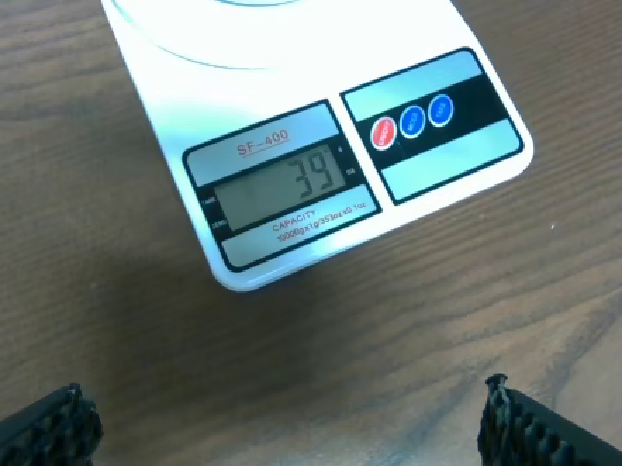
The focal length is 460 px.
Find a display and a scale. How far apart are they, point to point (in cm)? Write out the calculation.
Display: at (304, 176), depth ≈ 19.1 cm
Scale: at (335, 118), depth ≈ 19.7 cm
Gap across the image ≈ 2.9 cm
Depth gap = 19.7 − 19.1 = 0.6 cm
Distance = √(gap across the image² + depth gap²) = √(2.9² + 0.6²) = 3.0 cm
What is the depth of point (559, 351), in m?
0.19
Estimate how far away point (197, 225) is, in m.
0.18
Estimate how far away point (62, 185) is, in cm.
20.5
